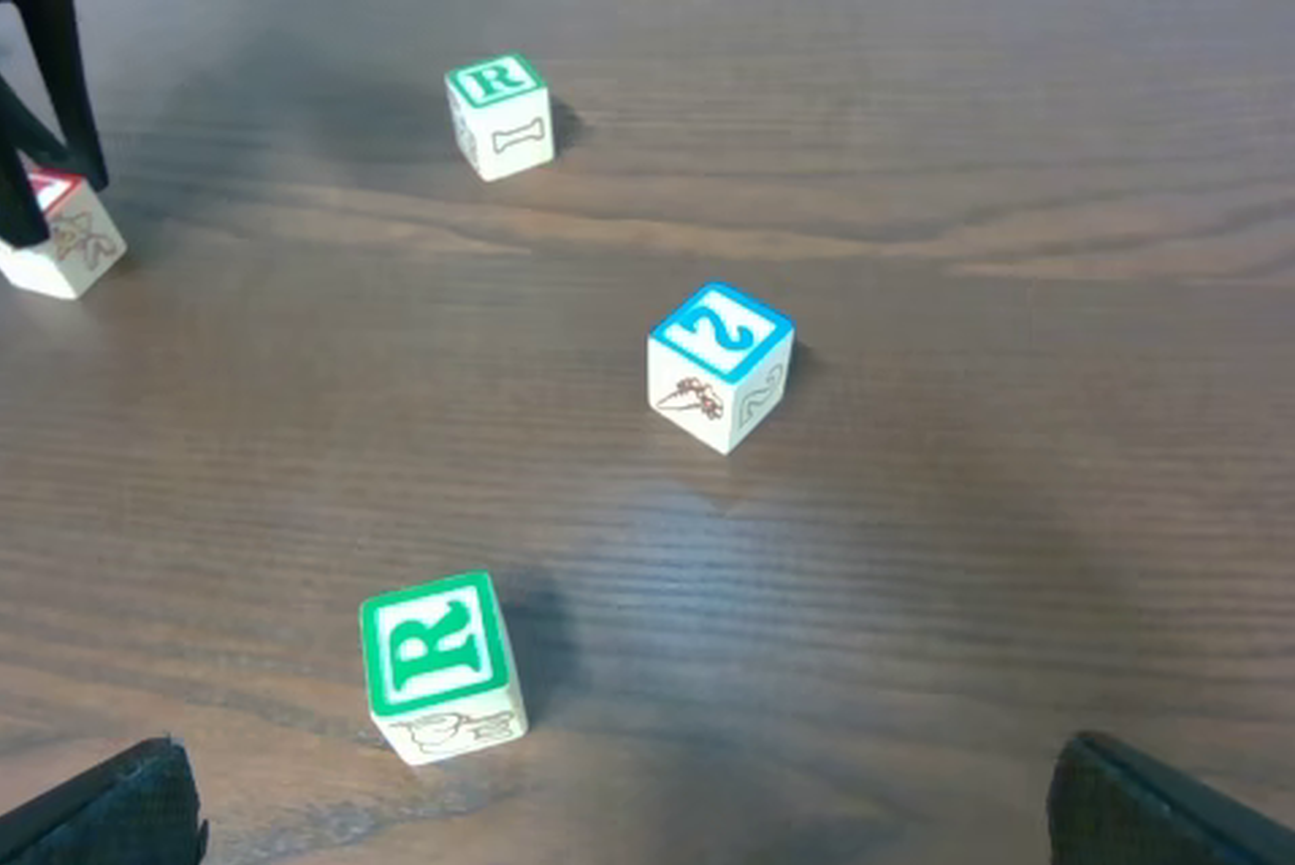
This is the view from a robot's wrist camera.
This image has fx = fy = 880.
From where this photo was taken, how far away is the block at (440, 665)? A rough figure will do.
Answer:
It's roughly 19 centimetres from the lens.
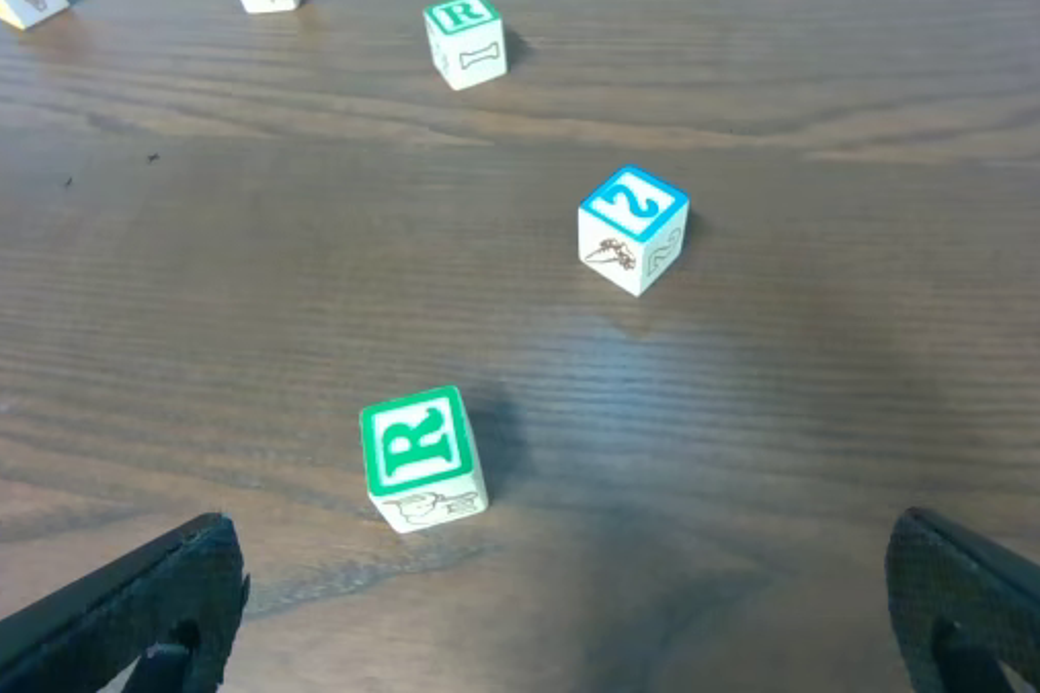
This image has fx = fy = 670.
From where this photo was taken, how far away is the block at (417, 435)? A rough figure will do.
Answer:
It's roughly 19 centimetres from the lens.
